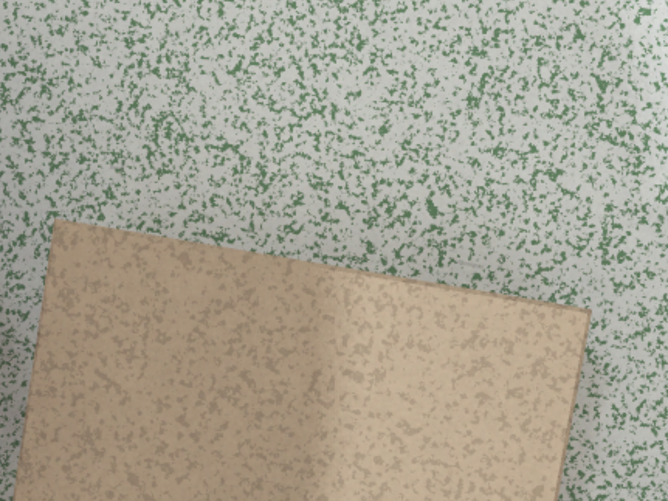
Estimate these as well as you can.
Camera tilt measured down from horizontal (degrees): 85
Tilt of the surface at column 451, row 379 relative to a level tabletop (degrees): 0
